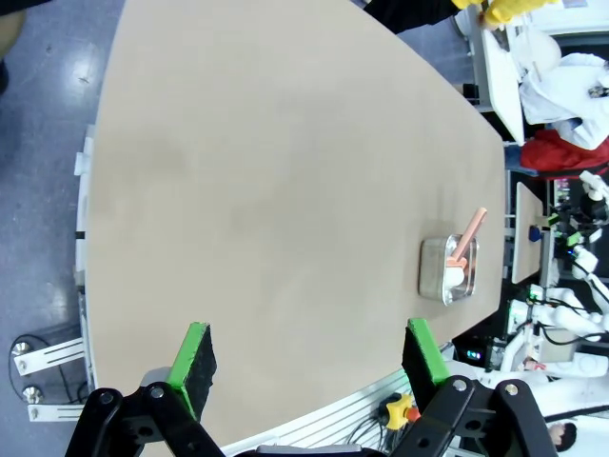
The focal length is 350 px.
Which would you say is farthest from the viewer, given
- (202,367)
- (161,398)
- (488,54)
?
(488,54)

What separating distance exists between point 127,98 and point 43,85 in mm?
913

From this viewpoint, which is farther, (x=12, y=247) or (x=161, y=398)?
(x=12, y=247)

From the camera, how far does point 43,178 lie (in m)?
0.821

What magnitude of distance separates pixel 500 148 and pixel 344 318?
92.9cm

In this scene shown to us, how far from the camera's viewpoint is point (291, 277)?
1.268 feet

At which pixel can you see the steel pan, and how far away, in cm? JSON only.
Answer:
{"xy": [434, 276], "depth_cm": 56.8}

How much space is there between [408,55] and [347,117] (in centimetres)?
25.4

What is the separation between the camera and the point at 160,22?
26.0 centimetres

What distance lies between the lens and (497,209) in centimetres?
97.5

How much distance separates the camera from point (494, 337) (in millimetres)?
1778

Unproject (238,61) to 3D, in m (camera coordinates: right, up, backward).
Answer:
(-0.067, 0.178, -0.323)

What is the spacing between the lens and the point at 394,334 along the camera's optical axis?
55.0 cm

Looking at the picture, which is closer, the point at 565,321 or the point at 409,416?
the point at 409,416

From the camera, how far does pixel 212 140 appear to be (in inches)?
12.22

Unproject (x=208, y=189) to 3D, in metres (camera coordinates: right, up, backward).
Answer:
(-0.087, 0.041, -0.310)

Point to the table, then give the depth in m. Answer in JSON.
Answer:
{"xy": [285, 190], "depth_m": 0.376}

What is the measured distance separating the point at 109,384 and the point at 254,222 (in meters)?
0.210

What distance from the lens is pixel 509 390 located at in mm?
87
